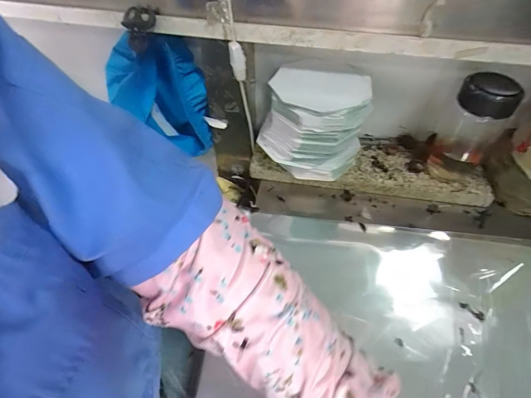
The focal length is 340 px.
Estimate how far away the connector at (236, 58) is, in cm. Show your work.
Opposite edges: (235, 41), (239, 81)
True span ≈ 6.8 cm
Span in the image = sqrt((239 - 235)^2 + (81 - 41)^2) = 40 px
Depth = focal length * true span / span in the image = 340 * 6.8 / 40 = 57.8 cm
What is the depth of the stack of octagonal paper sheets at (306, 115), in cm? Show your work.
Opposite edges: (314, 69), (314, 180)
True span ≈ 19.7 cm
Span in the image = 180 - 69 = 111 px
Depth = focal length * true span / span in the image = 340 * 19.7 / 111 = 60.3 cm
